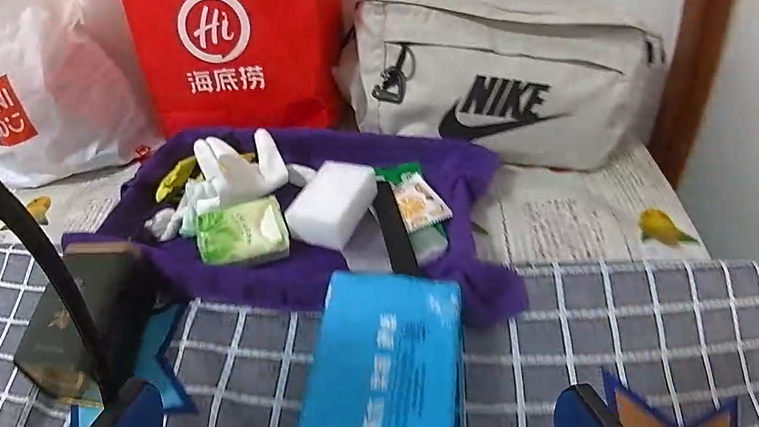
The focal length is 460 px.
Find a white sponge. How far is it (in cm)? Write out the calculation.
Pixel: (331, 201)
Edge pixels: (306, 244), (354, 164)
Apparent size = sqrt((354 - 306)**2 + (244 - 164)**2) = 93 px
Actual size ~ 8.6 cm
Distance = focal length * actual size / apparent size = 460 * 8.6 / 93 = 42.5 cm
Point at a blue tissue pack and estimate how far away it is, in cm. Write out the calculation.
Pixel: (381, 402)
Edge pixels: (304, 392), (459, 406)
Apparent size = sqrt((459 - 304)**2 + (406 - 392)**2) = 156 px
Actual size ~ 8.7 cm
Distance = focal length * actual size / apparent size = 460 * 8.7 / 156 = 25.7 cm
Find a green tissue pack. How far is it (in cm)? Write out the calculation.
Pixel: (241, 231)
Edge pixels: (197, 243), (286, 226)
Apparent size = sqrt((286 - 197)**2 + (243 - 226)**2) = 91 px
Actual size ~ 7.6 cm
Distance = focal length * actual size / apparent size = 460 * 7.6 / 91 = 38.4 cm
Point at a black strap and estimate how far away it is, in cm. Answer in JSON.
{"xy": [394, 231], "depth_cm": 39.9}
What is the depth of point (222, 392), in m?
0.31
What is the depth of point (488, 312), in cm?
33.9
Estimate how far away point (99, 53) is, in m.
0.46
